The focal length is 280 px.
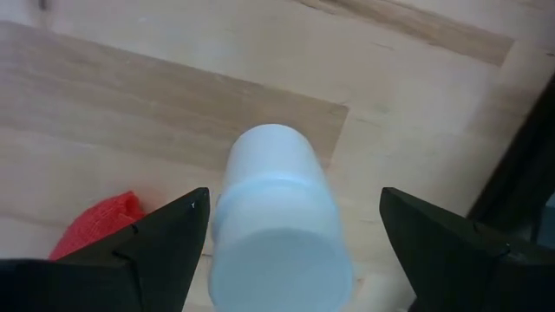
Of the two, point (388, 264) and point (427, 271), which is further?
point (388, 264)

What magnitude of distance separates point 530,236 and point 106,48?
7.71 inches

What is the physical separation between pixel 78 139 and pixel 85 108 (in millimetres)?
15

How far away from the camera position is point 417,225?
8.4cm

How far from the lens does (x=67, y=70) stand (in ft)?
0.36

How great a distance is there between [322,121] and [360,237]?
72 millimetres

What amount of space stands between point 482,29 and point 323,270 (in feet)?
0.39

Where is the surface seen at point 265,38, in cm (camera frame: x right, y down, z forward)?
(-0.4, -4.7, 11.1)

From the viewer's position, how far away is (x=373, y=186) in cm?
14.3

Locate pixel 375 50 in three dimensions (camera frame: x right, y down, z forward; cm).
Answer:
(4.1, -4.4, 11.6)

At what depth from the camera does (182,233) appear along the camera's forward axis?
0.08m

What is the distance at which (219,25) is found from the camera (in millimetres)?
108

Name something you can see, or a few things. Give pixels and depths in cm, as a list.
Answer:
- small upright white plastic cylinder [277,217]: 6.6 cm

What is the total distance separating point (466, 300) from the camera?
0.220ft

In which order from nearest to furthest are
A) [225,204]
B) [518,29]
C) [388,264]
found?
[225,204] → [518,29] → [388,264]

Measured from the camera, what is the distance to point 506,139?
0.14 m

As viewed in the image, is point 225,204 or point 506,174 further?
point 506,174

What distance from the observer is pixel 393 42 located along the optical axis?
0.377 ft
